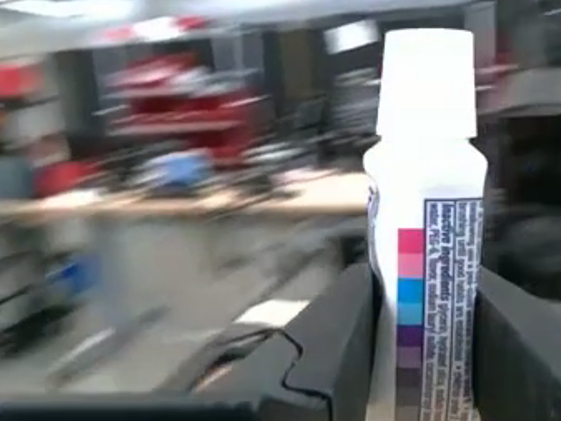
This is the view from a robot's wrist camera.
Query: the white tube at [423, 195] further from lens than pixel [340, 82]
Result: no
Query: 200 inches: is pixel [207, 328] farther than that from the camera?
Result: no
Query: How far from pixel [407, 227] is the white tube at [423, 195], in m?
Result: roughly 0.006 metres
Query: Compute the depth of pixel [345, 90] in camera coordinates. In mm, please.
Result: roughly 3551 millimetres
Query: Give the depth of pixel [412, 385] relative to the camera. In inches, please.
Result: roughly 3.5 inches
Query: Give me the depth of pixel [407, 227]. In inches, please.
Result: roughly 3.2 inches
